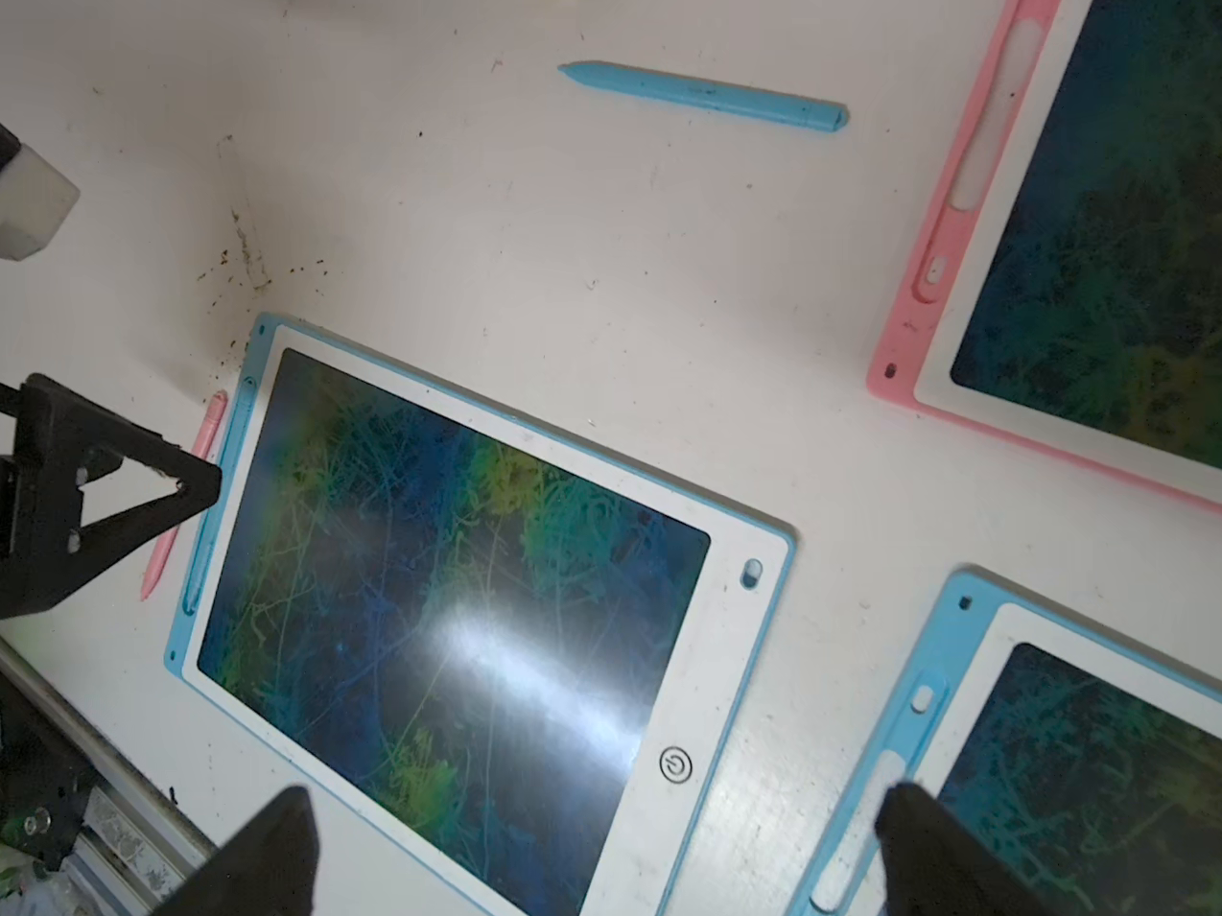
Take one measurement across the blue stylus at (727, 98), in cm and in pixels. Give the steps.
True span ≈ 12.0 cm
Edges: (560, 68), (847, 120)
Span in the image = √((847 − 560)² + (120 − 68)²) = 292 px
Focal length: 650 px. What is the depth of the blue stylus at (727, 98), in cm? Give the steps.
Distance from the camera = focal length × true span / span in the image = 650 × 12.0 / 292 = 26.7 cm
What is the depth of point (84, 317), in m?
0.39
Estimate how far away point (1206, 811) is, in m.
0.19
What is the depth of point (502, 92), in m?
0.29
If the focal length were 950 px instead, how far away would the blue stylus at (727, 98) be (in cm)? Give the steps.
Distance from the camera = focal length × true span / span in the image = 950 × 12.0 / 292 = 39.0 cm
